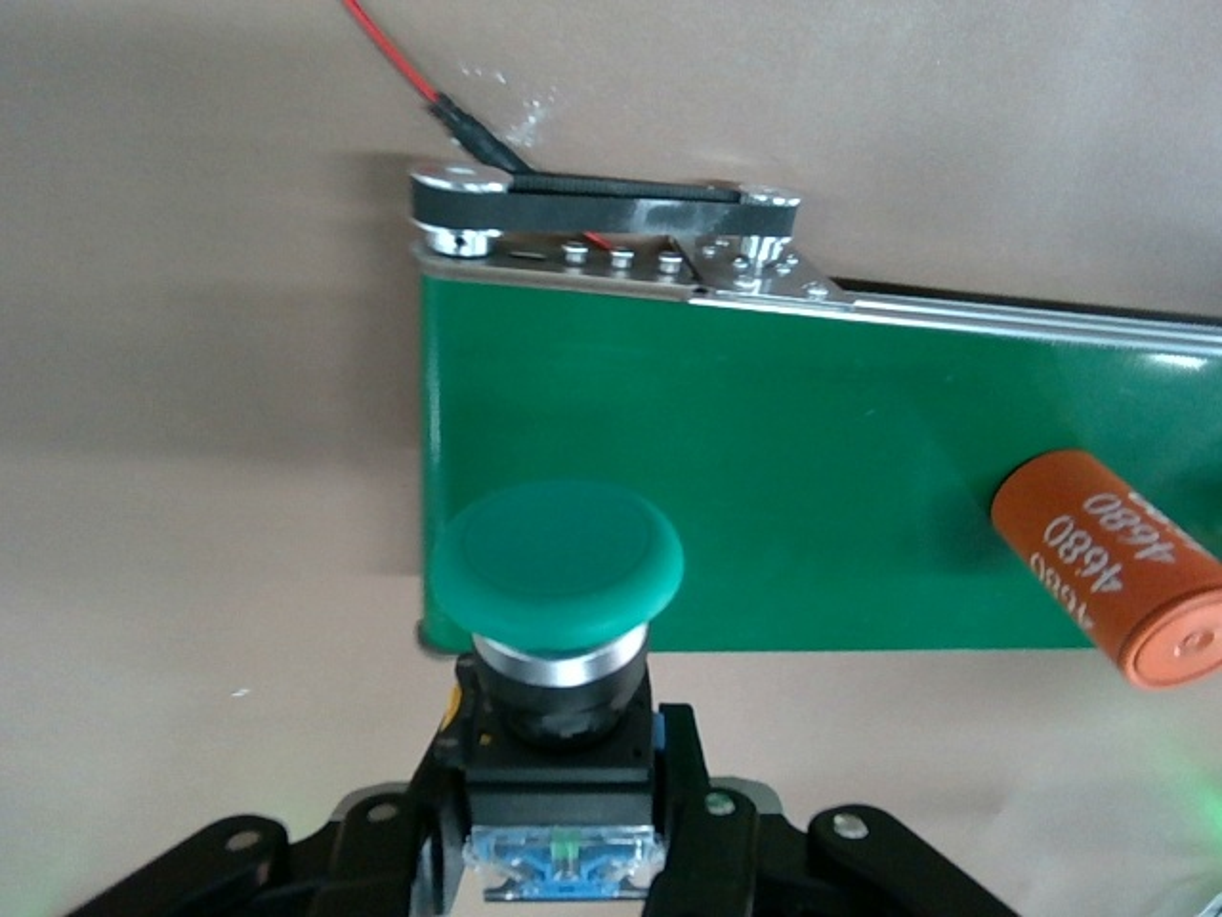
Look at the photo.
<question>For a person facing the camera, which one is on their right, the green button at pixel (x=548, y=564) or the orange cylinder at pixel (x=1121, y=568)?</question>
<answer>the green button</answer>
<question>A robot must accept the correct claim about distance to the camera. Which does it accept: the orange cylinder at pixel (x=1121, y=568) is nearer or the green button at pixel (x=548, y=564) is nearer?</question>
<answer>the green button is nearer</answer>
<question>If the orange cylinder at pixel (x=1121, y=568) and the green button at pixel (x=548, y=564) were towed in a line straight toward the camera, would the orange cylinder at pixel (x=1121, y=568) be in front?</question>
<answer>no</answer>
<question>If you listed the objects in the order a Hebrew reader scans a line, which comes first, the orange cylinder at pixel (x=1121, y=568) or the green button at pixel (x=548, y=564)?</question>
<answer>the orange cylinder</answer>
